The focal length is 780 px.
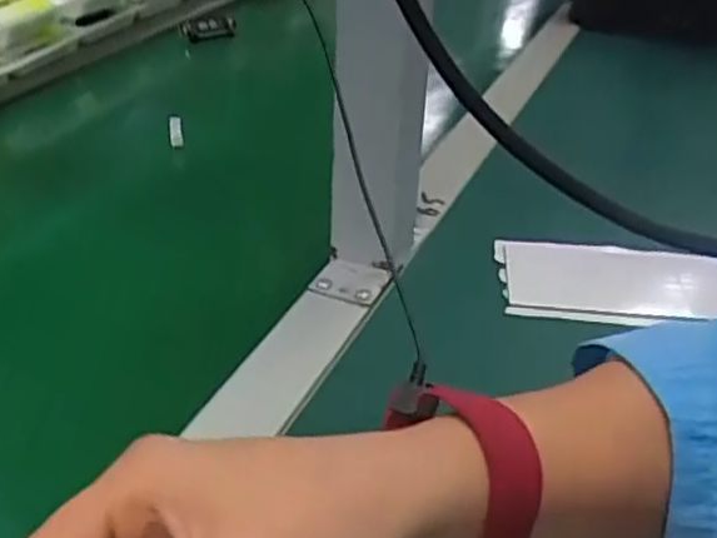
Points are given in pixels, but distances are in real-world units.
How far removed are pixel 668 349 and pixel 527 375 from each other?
16.7 centimetres

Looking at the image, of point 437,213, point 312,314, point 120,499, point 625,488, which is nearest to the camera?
point 120,499

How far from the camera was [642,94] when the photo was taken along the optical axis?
942 millimetres

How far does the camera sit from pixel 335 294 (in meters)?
0.45

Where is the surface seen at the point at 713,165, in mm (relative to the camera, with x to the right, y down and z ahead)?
(490, -143, 1114)

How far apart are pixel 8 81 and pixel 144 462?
66.9cm

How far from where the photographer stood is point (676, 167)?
3.542 feet

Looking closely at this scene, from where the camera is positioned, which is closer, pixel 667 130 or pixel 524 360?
pixel 524 360

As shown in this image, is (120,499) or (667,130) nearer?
(120,499)

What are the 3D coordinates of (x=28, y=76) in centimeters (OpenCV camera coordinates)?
(-33.8, -19.6, 78.5)

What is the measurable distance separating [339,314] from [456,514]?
0.23 meters

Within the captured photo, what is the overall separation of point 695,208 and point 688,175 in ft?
0.20

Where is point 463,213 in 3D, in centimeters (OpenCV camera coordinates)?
(7.0, -3.7, 52.9)

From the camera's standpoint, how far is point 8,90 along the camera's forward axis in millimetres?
776

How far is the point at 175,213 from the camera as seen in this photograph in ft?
2.58

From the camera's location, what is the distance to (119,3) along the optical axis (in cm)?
92.5

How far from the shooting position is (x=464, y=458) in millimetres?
229

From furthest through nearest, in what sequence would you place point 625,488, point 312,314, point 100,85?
point 100,85
point 312,314
point 625,488

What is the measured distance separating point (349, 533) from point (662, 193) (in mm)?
1034

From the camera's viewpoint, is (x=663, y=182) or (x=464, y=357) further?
(x=663, y=182)

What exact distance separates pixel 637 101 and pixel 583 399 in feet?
2.52

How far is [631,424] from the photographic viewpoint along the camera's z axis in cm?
25.9

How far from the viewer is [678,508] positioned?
264mm
